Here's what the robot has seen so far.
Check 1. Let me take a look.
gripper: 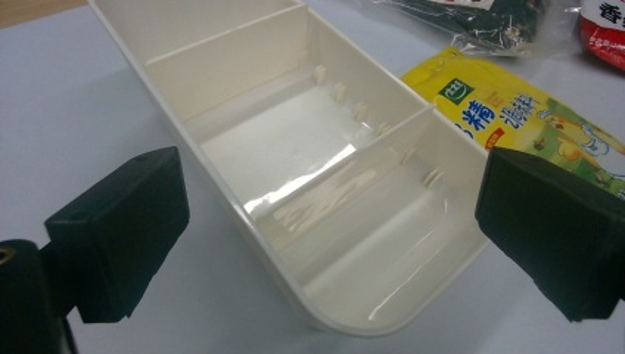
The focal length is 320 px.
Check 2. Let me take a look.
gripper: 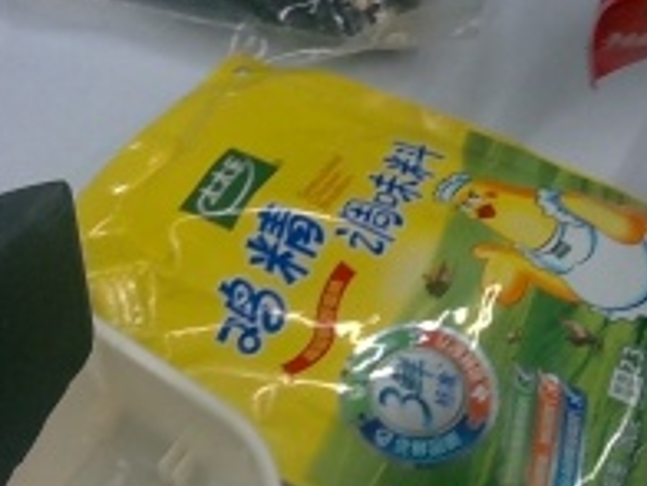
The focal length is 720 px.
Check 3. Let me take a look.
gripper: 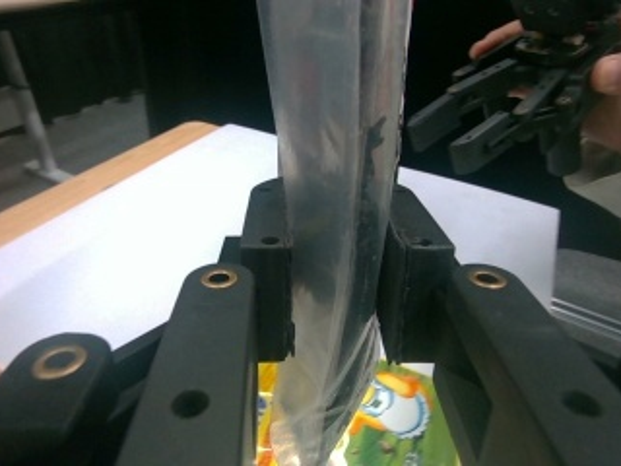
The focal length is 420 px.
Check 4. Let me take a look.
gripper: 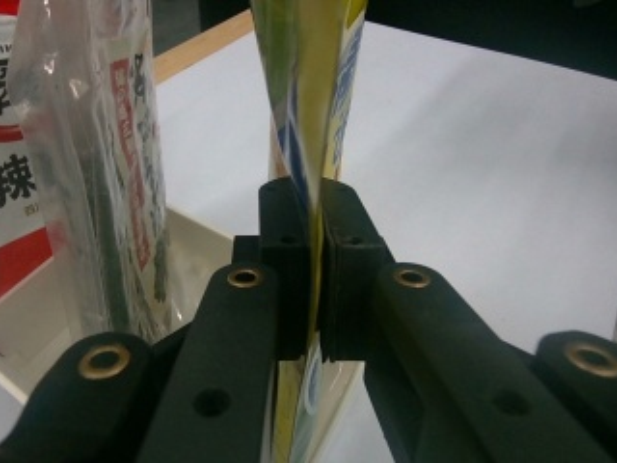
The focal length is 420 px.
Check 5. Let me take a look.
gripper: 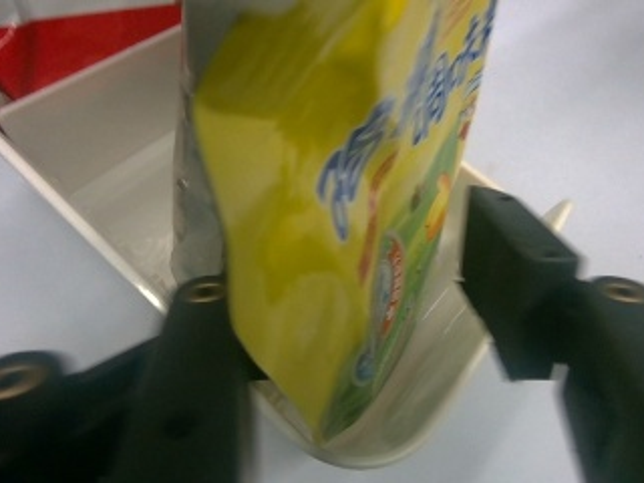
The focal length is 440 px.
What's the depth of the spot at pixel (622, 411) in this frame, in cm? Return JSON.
{"result_cm": 5.3}
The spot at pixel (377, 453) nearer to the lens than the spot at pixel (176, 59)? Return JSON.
{"result": true}
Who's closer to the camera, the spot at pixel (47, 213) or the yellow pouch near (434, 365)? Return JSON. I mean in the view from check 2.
{"result": "spot at pixel (47, 213)"}
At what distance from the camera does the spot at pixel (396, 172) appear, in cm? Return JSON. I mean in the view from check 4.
{"result_cm": 40.3}
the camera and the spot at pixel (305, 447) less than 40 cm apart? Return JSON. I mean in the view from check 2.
{"result": true}
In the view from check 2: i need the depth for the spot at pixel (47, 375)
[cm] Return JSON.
{"result_cm": 8.4}
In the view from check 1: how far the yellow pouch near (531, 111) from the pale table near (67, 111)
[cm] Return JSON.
{"result_cm": 37.0}
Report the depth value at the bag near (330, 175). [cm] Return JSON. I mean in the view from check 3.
{"result_cm": 8.1}
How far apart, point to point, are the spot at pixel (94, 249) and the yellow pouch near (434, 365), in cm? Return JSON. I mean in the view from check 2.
{"result_cm": 10.7}
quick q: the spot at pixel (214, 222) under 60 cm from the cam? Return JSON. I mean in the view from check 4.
{"result": true}
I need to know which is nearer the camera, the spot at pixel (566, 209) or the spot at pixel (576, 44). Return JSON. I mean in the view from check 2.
{"result": "spot at pixel (566, 209)"}
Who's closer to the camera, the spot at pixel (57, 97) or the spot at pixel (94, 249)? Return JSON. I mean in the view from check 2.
{"result": "spot at pixel (94, 249)"}
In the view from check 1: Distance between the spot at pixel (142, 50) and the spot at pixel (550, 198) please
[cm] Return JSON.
{"result_cm": 23.9}
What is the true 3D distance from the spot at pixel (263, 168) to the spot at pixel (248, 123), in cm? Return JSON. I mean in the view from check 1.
{"result_cm": 4.3}
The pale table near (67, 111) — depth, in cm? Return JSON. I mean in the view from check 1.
{"result_cm": 24.6}
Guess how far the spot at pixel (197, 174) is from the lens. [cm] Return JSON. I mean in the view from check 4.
{"result_cm": 39.2}
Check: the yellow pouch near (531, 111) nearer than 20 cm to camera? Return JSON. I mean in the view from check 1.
{"result": false}
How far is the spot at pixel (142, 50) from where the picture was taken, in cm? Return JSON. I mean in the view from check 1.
{"result_cm": 21.4}
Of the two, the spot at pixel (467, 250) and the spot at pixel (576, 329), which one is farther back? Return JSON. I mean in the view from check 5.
{"result": "spot at pixel (467, 250)"}
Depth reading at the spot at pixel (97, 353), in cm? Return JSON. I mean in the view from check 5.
{"result_cm": 19.9}
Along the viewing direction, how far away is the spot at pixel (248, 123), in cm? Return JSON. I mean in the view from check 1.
{"result_cm": 24.6}
